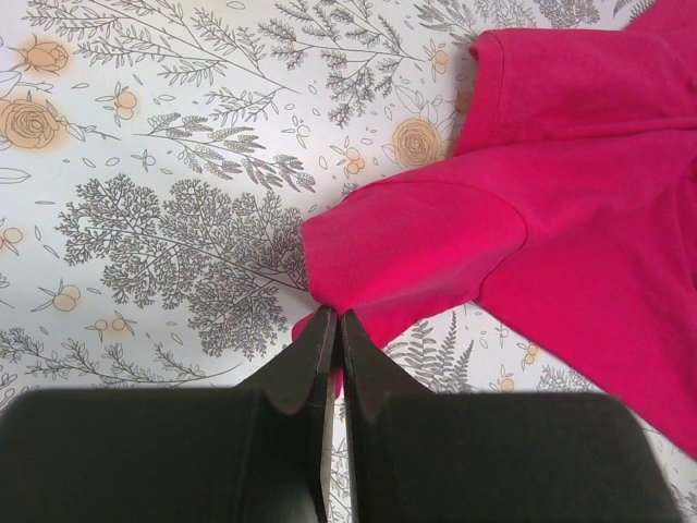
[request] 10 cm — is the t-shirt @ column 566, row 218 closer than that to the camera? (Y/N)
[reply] N
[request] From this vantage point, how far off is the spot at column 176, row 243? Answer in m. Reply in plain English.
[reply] Measured from the camera, the spot at column 176, row 243 is 0.254 m away.
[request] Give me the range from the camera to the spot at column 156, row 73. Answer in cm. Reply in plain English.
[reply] The spot at column 156, row 73 has a depth from the camera of 25.2 cm.
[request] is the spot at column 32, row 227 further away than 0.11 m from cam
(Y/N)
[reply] Y
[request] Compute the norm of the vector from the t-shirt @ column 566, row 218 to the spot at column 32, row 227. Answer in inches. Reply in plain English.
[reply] Straight-line distance, the t-shirt @ column 566, row 218 to the spot at column 32, row 227: 13.4 in.
